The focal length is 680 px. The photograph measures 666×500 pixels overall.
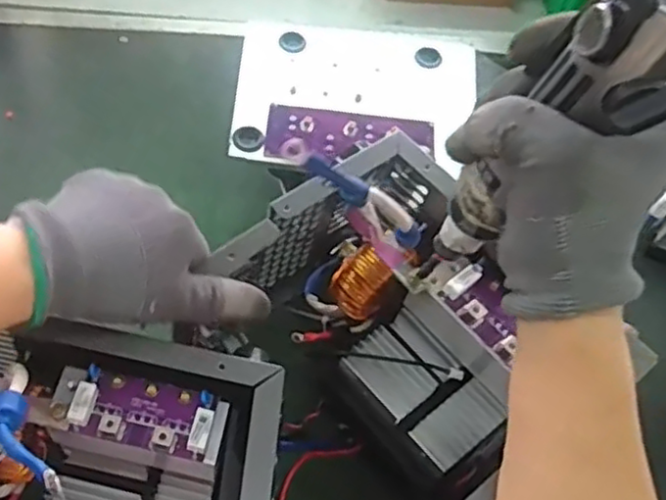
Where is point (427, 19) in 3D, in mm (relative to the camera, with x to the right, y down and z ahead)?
(92, -240, 762)

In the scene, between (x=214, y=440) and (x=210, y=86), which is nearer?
(x=214, y=440)

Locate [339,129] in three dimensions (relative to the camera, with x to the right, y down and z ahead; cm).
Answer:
(0.1, -9.7, 57.3)

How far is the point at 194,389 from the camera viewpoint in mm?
374

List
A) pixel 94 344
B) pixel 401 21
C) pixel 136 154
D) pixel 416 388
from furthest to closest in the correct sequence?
pixel 401 21
pixel 136 154
pixel 416 388
pixel 94 344

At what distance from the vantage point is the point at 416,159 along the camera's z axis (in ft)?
1.510

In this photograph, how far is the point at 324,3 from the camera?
2.566ft

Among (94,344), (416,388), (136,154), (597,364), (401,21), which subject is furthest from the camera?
(401,21)

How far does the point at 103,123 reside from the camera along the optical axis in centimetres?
62.7

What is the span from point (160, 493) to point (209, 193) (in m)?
0.291

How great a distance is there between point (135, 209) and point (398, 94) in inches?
12.37

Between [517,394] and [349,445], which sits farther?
[349,445]

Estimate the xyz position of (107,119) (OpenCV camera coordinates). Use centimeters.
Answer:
(-21.7, -12.5, 63.0)

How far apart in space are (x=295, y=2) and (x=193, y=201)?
29.8 centimetres

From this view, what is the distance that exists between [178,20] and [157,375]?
0.473 meters

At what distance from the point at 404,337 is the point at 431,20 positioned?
1.333ft

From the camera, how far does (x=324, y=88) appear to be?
23.36 inches

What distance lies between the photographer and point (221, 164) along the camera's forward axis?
2.002ft

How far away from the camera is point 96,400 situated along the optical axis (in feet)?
1.173

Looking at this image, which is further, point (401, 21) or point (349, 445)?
point (401, 21)

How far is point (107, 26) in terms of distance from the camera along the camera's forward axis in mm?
694

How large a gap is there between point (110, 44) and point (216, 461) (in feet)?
1.573

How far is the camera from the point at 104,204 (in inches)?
13.64
